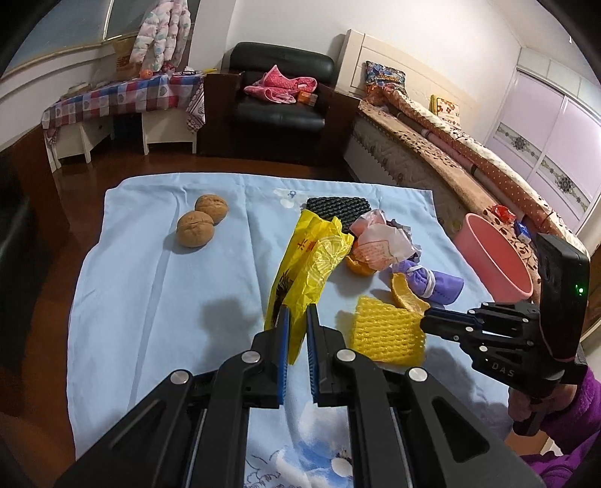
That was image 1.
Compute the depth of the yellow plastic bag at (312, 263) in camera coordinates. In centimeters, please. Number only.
12.4

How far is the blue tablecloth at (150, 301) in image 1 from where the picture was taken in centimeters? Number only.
16.4

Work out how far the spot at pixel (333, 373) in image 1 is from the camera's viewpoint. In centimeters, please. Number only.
7.0

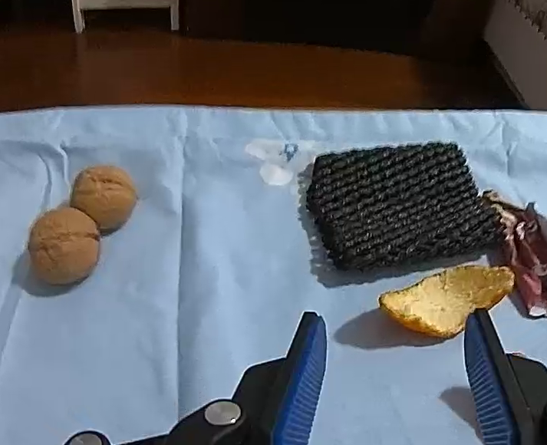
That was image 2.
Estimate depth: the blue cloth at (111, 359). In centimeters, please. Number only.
19.7

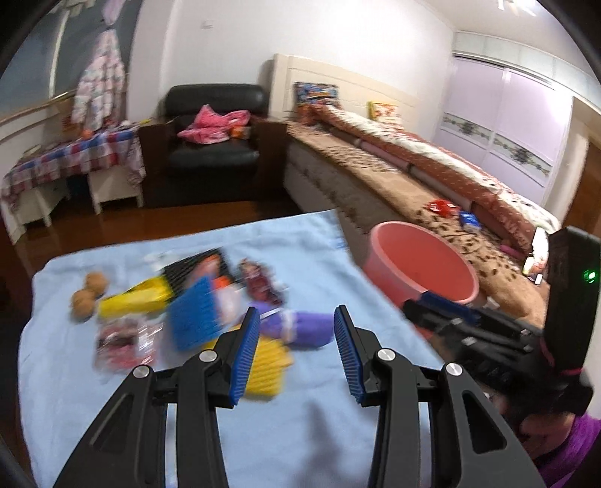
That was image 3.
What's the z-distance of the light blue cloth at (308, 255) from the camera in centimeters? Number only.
36.2

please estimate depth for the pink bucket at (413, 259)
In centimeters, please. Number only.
47.7

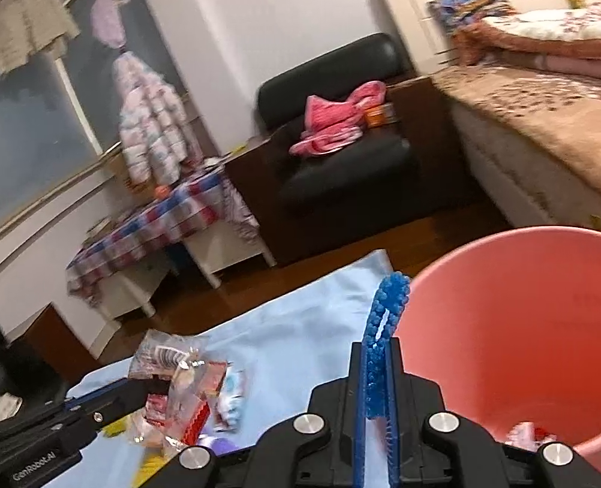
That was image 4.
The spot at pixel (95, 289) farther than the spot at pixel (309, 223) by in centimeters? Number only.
50.0

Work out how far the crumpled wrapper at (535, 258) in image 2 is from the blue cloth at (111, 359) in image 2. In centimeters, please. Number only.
21.8

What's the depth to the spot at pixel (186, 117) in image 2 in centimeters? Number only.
28.9

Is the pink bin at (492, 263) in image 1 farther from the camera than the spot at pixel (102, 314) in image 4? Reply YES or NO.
NO

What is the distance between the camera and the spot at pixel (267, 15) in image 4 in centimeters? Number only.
181.5

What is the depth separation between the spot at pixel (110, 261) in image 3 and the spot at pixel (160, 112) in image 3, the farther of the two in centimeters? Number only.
108.3

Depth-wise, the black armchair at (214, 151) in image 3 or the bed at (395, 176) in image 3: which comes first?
bed

